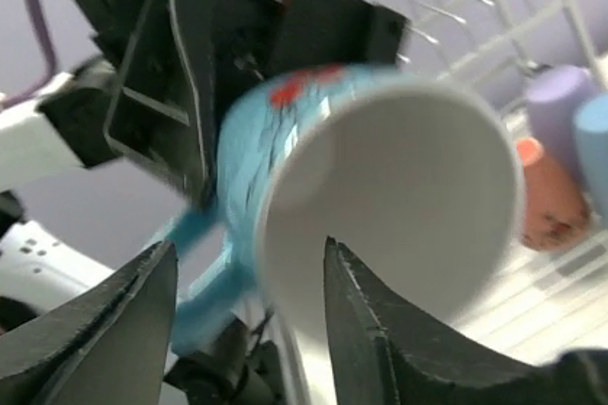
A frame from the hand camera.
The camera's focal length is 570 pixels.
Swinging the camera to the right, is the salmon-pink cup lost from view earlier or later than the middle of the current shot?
later

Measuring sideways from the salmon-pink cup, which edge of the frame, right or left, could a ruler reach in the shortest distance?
right

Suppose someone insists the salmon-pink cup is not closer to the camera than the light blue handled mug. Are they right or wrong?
right

